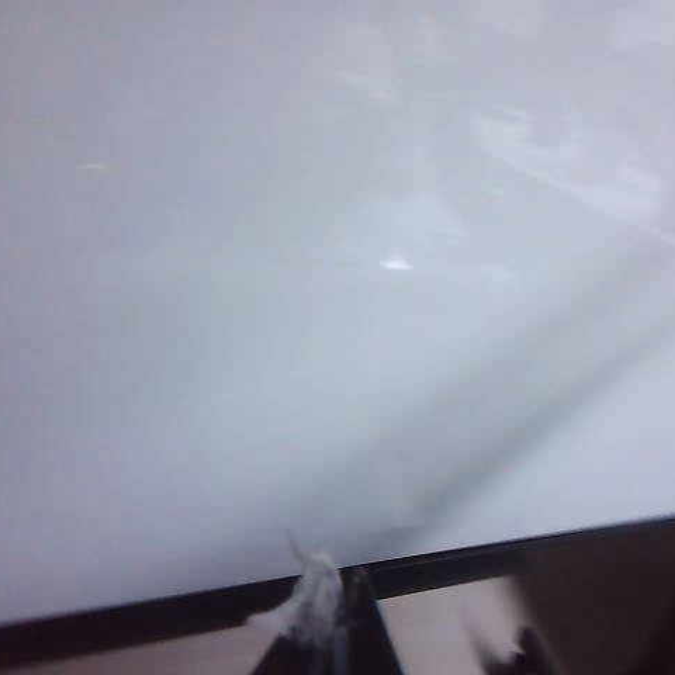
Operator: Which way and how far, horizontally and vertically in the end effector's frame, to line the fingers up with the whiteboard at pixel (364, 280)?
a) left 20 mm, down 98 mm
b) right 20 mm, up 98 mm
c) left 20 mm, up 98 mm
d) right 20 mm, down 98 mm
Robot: a) left 20 mm, down 98 mm
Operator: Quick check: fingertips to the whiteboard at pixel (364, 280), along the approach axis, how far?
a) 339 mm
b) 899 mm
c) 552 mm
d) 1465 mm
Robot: a) 339 mm
